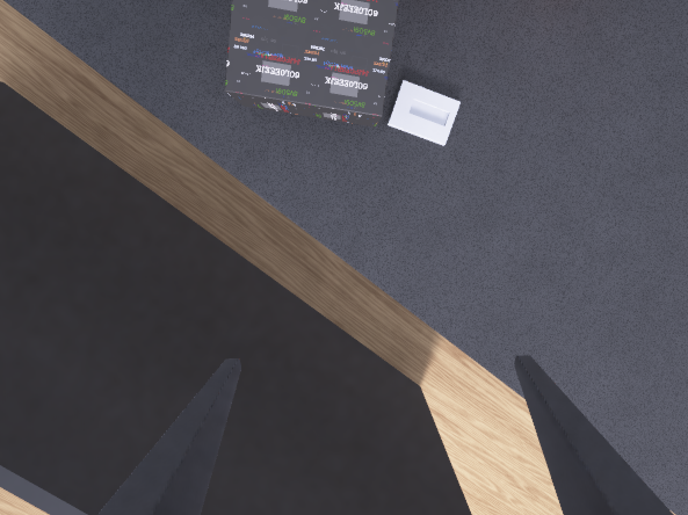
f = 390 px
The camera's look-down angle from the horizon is 79°.
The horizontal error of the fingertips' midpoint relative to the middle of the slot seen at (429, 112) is 6.1 inches.
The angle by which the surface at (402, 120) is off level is 1°.
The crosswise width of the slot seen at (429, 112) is 0.6 inches.
